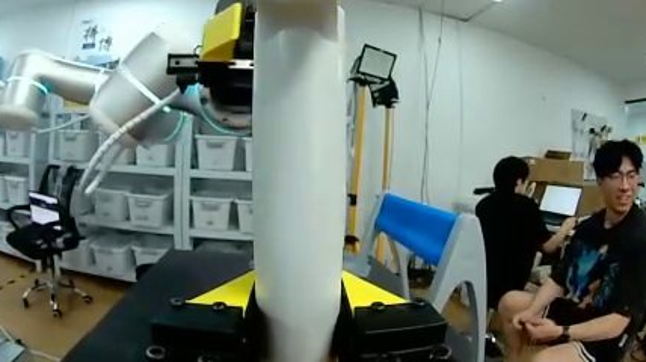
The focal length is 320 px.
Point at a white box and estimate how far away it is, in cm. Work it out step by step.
Position in the image: (215, 150)
Opposite edges: (197, 152), (235, 154)
Apparent size = √((235 - 197)² + (154 - 152)²) = 38 px
Physical size ≈ 26.2 cm
Distance from the camera = focal length × physical size / apparent size = 320 × 26.2 / 38 = 220.6 cm
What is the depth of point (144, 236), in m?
2.311
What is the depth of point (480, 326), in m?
0.326
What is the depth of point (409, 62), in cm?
280.4
